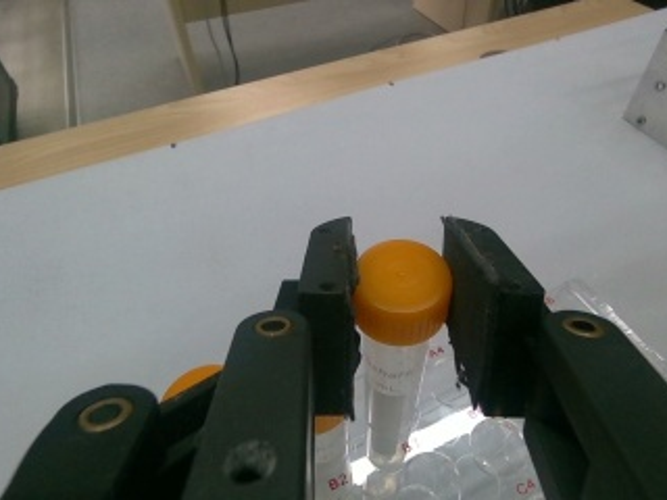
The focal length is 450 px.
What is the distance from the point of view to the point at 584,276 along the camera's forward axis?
0.854 feet

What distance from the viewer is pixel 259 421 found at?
2.16 inches

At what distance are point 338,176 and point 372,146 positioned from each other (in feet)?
0.140

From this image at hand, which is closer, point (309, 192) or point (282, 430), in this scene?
point (282, 430)

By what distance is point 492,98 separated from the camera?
15.39 inches

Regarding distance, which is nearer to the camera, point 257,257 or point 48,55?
point 257,257

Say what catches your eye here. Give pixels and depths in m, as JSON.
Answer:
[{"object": "orange-capped tube", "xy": [401, 313], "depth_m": 0.089}]

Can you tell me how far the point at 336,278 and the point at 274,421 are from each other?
0.034 m

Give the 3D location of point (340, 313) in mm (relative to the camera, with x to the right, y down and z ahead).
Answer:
(1, 11, 79)

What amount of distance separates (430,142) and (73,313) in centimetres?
27.0

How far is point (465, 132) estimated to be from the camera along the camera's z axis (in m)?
0.360

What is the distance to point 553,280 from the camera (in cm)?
25.9

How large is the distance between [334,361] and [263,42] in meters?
2.199

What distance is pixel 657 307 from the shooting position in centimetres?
24.3

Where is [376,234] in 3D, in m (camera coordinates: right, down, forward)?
(0.028, -0.010, 0.291)

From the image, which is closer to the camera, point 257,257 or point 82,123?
point 257,257

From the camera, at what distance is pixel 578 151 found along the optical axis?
0.337m

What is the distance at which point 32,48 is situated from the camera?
2.066 m
